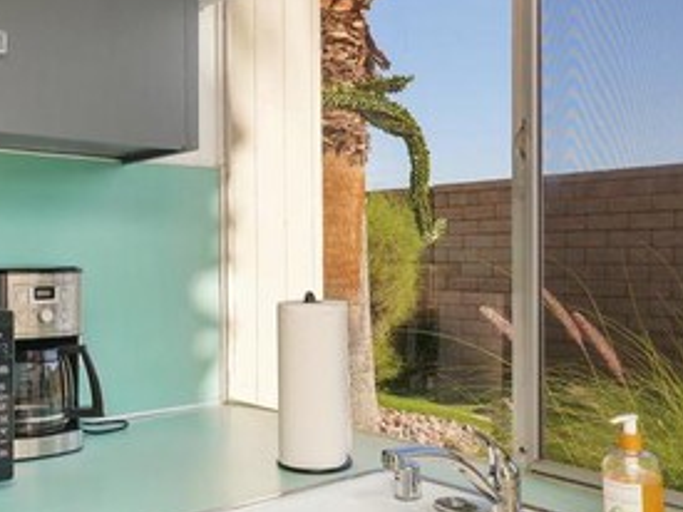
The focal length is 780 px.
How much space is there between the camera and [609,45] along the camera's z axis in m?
1.39

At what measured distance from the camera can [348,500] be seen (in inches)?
53.5

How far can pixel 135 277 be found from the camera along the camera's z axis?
198 cm

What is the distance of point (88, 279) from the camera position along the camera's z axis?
1888 mm

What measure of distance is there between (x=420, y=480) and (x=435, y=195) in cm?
64

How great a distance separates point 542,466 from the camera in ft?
4.78

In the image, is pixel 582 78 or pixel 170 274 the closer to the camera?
pixel 582 78

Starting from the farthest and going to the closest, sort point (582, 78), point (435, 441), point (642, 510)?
point (435, 441) → point (582, 78) → point (642, 510)

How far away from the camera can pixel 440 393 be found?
5.64 ft

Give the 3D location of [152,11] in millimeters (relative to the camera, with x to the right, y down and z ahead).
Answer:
(-400, -513, 1622)

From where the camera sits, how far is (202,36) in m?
2.11

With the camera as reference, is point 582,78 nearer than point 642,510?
No

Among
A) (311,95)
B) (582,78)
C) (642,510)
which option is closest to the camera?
(642,510)

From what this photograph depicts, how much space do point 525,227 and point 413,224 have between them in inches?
13.9

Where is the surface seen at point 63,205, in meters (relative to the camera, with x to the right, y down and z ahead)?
(-0.67, -0.12, 1.83)

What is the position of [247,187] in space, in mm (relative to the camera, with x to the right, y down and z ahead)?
(-266, -188, 2149)

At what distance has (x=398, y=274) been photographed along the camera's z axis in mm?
1835

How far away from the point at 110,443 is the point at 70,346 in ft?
0.78

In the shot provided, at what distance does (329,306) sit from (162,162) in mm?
812

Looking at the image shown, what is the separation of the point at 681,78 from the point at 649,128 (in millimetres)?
89

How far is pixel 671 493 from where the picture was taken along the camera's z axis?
130 cm

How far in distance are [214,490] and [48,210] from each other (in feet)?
2.73

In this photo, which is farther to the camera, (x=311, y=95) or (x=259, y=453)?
(x=311, y=95)
